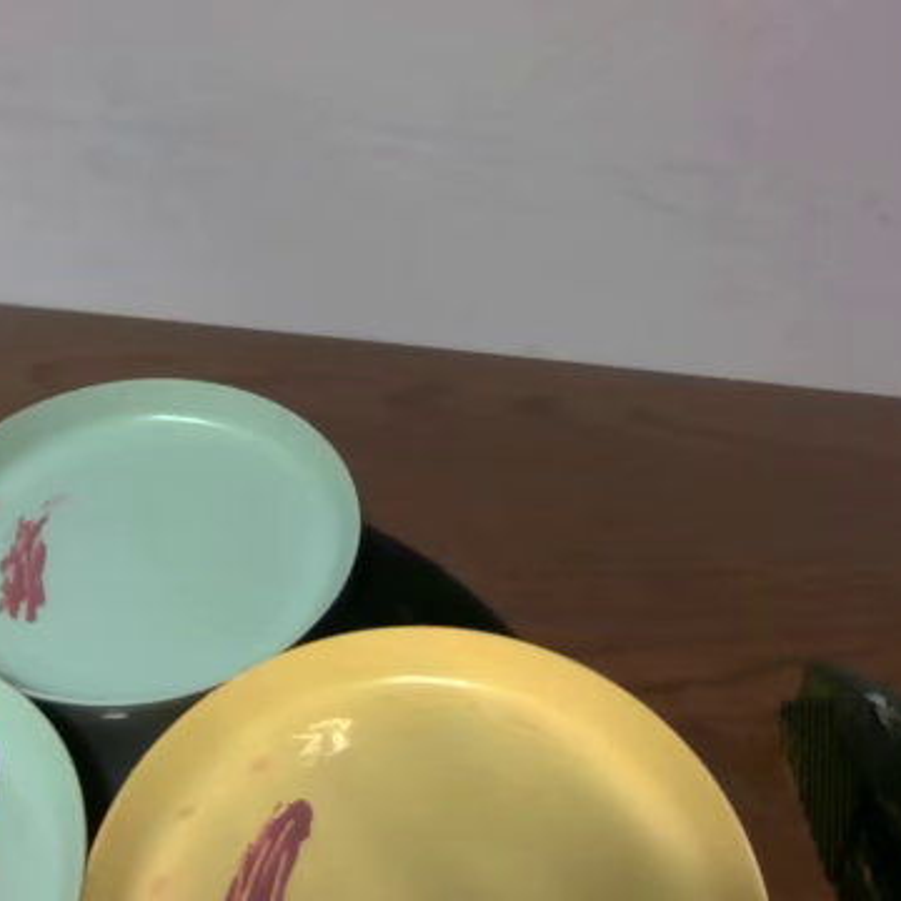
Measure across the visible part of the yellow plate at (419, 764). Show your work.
True size ≈ 17.6 cm
Edge pixels: (138, 764), (702, 764)
Apparent size = 702 − 138 = 564 px
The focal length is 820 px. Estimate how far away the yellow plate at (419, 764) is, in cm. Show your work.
Distance from the camera = focal length × true size / apparent size = 820 × 17.6 / 564 = 25.6 cm
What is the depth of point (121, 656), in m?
0.310
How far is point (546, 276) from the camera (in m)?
0.592
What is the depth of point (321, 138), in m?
0.549
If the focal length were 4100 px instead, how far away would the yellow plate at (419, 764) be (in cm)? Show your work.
Distance from the camera = focal length × true size / apparent size = 4100 × 17.6 / 564 = 127.9 cm
